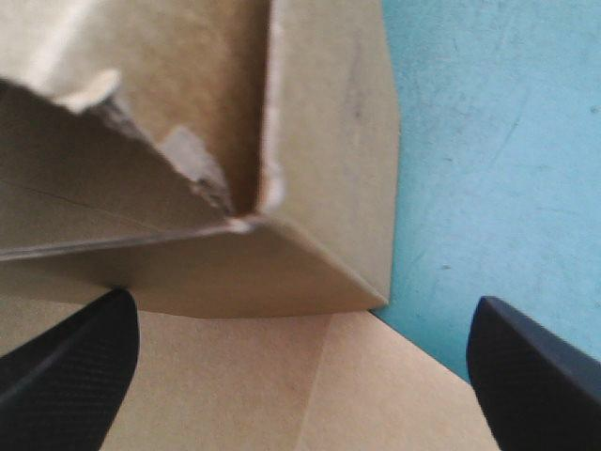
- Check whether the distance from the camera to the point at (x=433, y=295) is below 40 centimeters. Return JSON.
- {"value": true}
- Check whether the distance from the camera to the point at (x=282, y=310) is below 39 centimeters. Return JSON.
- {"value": true}
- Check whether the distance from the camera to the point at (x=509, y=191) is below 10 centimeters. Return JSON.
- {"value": false}
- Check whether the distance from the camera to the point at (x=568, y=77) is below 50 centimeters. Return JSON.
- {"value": true}
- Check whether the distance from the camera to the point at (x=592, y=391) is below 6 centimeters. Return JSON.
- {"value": false}
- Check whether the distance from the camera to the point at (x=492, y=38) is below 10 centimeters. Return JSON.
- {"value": false}
